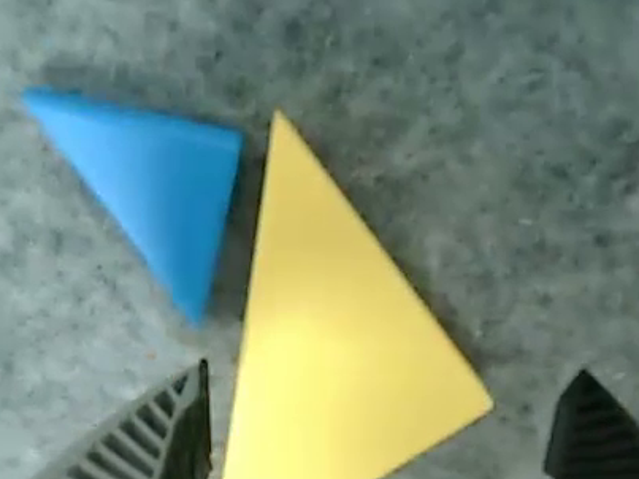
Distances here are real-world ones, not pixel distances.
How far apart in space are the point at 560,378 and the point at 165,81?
0.297ft

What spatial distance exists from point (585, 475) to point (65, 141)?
3.58 inches

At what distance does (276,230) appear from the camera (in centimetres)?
12.0

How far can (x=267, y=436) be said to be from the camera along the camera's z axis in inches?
5.24

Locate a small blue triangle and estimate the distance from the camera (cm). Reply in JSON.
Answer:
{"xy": [149, 178], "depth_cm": 11.7}

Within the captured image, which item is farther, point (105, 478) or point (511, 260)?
point (511, 260)

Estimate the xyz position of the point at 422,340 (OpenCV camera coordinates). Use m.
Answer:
(0.018, 0.018, 0.128)

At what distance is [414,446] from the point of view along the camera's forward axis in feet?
0.44

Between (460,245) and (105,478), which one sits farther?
(460,245)

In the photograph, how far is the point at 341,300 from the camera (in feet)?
0.41

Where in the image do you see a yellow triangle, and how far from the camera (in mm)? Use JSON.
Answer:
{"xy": [332, 370], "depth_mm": 129}

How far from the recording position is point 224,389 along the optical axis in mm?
135

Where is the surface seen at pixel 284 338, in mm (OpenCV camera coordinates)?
(-6, 18, 127)

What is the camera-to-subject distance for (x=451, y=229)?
126 millimetres

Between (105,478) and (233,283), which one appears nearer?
(105,478)

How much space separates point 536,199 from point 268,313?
1.98 inches

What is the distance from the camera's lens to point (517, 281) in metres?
0.13

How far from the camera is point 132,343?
13.0 centimetres

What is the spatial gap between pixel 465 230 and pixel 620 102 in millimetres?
32
